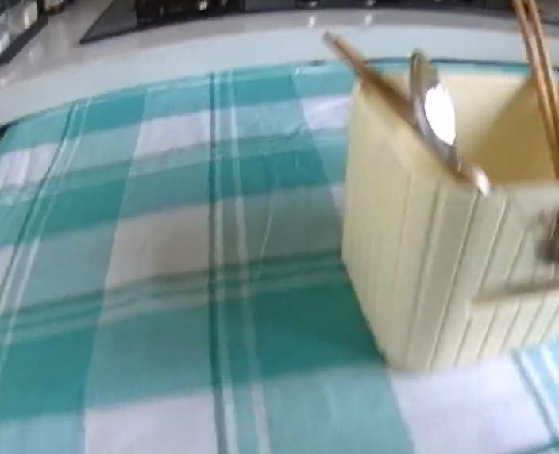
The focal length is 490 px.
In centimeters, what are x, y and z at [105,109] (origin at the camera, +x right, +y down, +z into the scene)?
(-21.5, -14.8, 56.0)

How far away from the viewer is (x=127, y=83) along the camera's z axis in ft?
1.914

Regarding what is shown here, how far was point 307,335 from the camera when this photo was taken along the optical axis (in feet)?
0.943

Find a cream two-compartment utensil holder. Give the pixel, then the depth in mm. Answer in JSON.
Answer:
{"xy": [483, 253], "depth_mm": 202}

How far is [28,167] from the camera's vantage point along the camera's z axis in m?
0.489

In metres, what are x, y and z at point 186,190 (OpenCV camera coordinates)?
(-0.080, -0.033, 0.416)

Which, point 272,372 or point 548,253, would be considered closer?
point 548,253

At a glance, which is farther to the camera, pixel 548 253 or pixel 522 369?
pixel 522 369

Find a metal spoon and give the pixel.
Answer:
(438, 115)

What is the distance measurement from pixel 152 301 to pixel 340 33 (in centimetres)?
43.2

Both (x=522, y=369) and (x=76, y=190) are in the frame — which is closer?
(x=522, y=369)

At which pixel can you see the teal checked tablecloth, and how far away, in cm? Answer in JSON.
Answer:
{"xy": [180, 326], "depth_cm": 30.0}

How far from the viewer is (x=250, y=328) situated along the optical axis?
294 millimetres

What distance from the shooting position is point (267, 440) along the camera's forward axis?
9.26 inches

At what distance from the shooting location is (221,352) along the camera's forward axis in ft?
0.924

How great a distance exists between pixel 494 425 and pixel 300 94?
0.423 m

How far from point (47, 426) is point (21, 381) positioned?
0.044m

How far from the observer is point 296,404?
251 mm

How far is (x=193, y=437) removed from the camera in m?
0.239

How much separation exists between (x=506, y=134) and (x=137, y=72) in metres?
0.450
